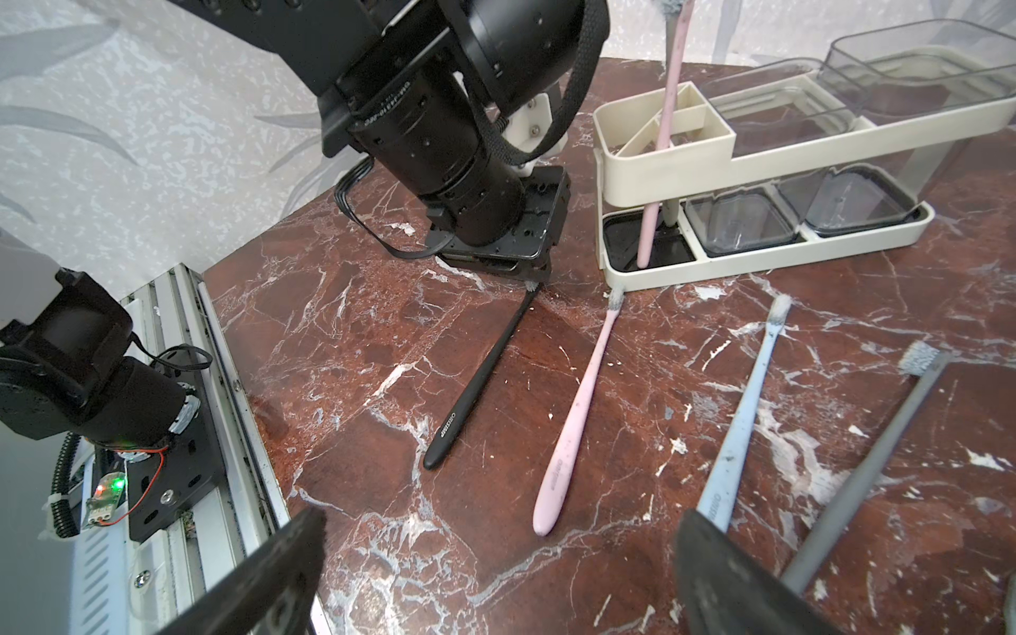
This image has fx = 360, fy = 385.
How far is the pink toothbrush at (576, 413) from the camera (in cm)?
24.6
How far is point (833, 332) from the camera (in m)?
0.24
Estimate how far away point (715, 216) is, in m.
0.29
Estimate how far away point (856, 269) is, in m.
0.27
